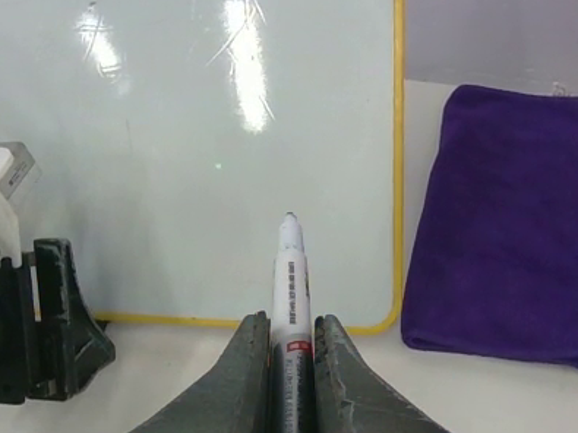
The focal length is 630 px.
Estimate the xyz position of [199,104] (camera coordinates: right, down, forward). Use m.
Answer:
(-0.060, -0.075, 0.434)

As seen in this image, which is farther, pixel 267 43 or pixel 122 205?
pixel 122 205

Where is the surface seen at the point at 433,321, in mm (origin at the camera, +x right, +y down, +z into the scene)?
(105, 76, 451)

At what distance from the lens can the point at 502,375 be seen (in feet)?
1.405

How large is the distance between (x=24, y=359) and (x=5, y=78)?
8.51 inches

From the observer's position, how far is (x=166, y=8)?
0.428 m

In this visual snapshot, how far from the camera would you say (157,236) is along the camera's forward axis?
46.1 cm

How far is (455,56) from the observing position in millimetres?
664

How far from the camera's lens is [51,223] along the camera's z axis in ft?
1.579

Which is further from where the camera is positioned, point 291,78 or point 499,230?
point 499,230

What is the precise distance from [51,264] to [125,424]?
0.140 meters

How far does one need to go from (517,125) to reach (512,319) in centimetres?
21.9

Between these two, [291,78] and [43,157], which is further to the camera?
[43,157]

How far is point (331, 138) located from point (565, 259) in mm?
208

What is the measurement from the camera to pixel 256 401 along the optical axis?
9.4 cm

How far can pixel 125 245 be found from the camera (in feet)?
1.538

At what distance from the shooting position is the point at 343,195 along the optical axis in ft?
1.381

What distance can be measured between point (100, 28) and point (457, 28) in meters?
0.365

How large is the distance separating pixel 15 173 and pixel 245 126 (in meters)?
0.146

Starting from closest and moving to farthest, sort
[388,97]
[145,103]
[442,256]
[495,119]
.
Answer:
1. [388,97]
2. [145,103]
3. [442,256]
4. [495,119]

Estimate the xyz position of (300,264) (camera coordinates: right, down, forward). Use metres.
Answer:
(0.003, 0.013, 0.177)

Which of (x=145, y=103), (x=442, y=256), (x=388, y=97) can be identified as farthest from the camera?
(x=442, y=256)

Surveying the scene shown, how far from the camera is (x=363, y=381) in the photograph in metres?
0.099
